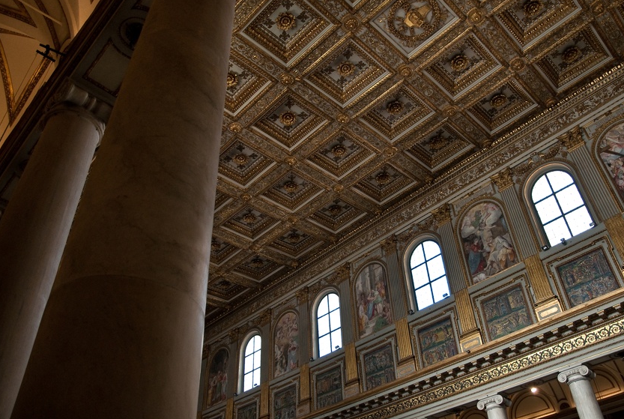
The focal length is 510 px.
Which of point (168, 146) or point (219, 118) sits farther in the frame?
point (219, 118)

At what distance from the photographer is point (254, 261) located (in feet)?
53.2

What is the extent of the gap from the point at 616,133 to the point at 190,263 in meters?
10.4

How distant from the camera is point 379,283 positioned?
13.3 m

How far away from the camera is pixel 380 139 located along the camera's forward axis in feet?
40.0

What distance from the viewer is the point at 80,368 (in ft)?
6.32

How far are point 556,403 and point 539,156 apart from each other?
5679mm

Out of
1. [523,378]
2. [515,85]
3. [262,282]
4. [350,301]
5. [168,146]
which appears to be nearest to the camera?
[168,146]

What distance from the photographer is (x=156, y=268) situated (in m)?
2.25

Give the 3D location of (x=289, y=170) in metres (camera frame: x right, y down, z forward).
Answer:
(-0.56, -0.99, 12.97)

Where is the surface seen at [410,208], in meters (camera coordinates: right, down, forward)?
(2.65, -0.02, 13.54)

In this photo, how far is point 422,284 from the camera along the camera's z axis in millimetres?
12401

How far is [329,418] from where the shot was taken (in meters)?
12.3

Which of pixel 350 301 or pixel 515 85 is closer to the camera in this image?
pixel 515 85

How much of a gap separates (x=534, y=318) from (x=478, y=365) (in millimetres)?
1439

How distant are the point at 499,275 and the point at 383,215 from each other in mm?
4171

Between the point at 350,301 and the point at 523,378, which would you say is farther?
the point at 350,301

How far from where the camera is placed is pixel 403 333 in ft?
39.2

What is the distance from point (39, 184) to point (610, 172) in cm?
990

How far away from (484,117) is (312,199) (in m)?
4.94

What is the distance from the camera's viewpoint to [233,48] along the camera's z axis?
395 inches

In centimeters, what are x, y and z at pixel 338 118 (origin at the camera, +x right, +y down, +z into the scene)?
(61, -208, 1159)

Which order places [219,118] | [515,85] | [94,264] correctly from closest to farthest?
[94,264], [219,118], [515,85]
